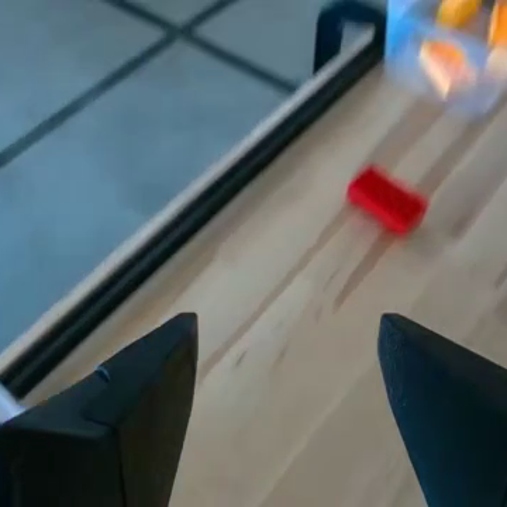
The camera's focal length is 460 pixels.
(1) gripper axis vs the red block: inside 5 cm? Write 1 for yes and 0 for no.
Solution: 0
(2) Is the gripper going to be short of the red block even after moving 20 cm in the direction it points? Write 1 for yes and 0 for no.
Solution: 1
